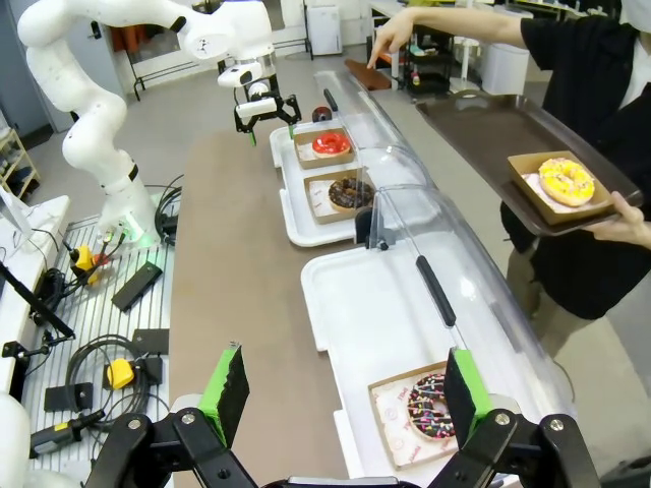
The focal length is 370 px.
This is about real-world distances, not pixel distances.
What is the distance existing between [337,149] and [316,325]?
18.65 inches

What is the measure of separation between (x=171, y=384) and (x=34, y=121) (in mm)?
4387

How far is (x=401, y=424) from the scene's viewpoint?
469 millimetres

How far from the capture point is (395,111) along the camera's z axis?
2.785 meters

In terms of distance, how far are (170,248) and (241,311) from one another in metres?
0.438

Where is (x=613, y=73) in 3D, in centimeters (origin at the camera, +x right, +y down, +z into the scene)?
(45.1, -27.9, 40.2)

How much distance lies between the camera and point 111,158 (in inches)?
30.86

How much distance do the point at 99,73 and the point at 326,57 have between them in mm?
2529

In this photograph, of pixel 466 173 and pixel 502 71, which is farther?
pixel 502 71

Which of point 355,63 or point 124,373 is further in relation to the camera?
point 355,63

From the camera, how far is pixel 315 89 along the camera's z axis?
3.187 m

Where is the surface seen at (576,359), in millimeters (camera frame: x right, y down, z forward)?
(1135, 488, 1358)

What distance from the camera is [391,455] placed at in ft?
1.441

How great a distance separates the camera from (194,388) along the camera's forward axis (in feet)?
1.752

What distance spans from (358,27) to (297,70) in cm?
99.7

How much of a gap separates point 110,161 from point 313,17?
3.599 metres

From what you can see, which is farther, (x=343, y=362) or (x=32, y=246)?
(x=32, y=246)

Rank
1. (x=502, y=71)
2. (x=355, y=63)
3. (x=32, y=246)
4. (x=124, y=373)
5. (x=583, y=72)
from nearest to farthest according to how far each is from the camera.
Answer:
1. (x=583, y=72)
2. (x=124, y=373)
3. (x=32, y=246)
4. (x=502, y=71)
5. (x=355, y=63)

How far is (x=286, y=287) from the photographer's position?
0.653 meters

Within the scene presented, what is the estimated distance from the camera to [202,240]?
750 mm

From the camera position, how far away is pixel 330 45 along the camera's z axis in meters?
3.772

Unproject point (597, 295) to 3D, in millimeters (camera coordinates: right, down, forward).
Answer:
(524, 84, 575)

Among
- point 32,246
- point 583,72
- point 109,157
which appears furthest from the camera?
point 32,246
